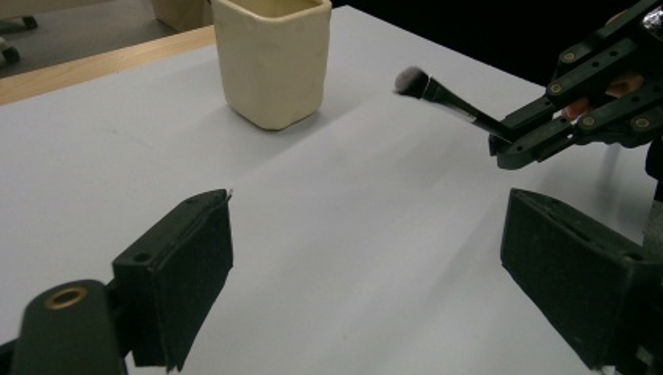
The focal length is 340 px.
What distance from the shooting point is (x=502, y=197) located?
29.8 centimetres

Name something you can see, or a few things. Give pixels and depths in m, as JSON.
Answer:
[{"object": "small dark tuft", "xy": [408, 78], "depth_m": 0.126}]

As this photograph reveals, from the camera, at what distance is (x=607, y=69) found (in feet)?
0.623

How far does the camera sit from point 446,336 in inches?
8.15

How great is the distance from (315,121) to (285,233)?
143 millimetres

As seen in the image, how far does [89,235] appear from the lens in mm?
229

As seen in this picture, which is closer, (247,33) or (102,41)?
(247,33)

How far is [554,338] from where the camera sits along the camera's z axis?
0.213 m

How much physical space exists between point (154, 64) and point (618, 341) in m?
0.451

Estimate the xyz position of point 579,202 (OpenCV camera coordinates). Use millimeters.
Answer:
(226, 14, 304)

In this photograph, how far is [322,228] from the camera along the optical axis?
0.833ft

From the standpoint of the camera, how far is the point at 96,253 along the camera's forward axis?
22.0 cm

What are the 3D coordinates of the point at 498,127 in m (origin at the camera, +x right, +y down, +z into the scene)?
(0.090, -0.032, 0.181)

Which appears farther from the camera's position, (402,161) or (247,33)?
(402,161)

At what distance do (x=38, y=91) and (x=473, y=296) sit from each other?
0.467 m

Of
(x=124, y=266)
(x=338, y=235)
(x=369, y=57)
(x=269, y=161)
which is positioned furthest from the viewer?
(x=369, y=57)

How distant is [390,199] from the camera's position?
0.283 m

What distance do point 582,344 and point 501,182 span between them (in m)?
0.270
